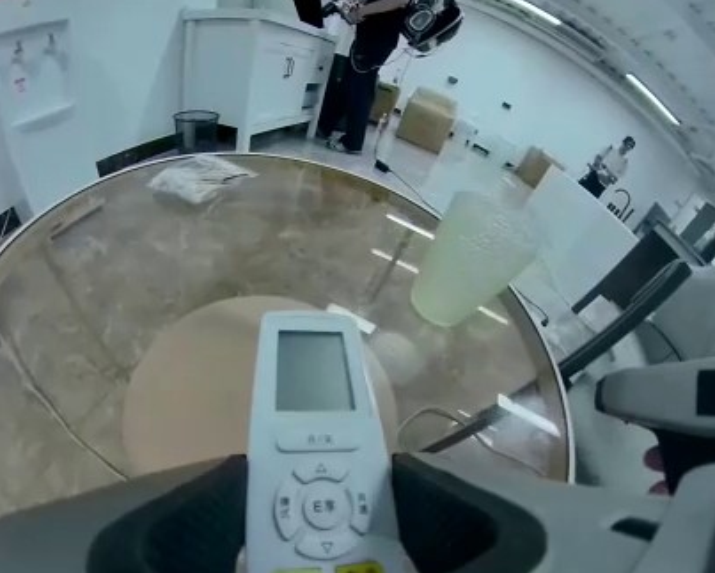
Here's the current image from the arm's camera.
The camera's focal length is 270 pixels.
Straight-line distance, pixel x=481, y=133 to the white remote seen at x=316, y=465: 6301 millimeters.
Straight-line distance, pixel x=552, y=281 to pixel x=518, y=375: 1866 millimeters.
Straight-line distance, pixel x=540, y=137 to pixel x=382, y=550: 6569 millimeters.
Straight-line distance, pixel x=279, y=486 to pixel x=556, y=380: 307 millimeters.
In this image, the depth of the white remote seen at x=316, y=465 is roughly 79 millimeters.
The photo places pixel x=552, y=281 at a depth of 1718 millimeters.
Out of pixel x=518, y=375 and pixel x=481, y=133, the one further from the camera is pixel x=481, y=133.
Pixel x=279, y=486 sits 71 millimeters from the camera.
